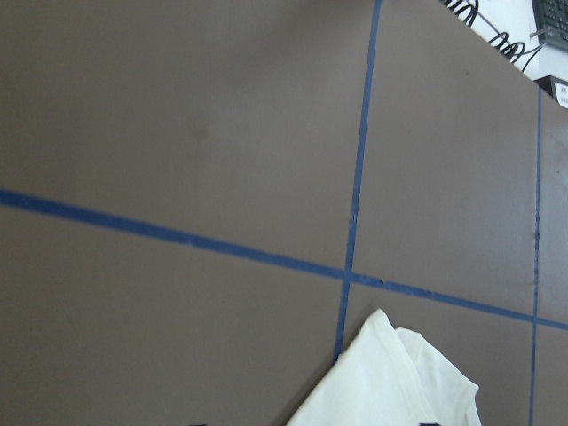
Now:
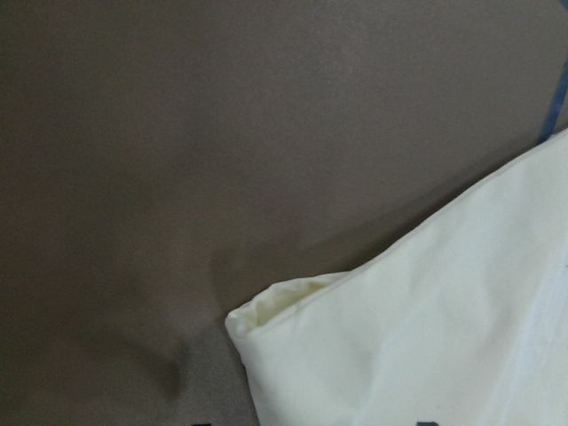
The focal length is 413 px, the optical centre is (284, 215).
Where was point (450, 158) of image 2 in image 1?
[274, 412]
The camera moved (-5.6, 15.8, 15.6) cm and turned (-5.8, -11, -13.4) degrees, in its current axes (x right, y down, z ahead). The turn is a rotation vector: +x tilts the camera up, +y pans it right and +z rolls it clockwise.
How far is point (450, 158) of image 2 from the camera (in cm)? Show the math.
In image 1: (274, 412)
Lens distortion: small
Without the rotation = (274, 412) rotated by (5.8, 11, 13.4) degrees = (313, 365)
Shift in y = 365 - 158 = 207 px
Pixels from centre = 365 - 215 = 150 px
Depth = (focal length * move down - pixels from centre * move ahead) / shift = (413 * 15.8 - 150 * 15.6) / 207 = (6525.4 - 2340) / 207 = 4185.4 / 207 = 20.2 cm
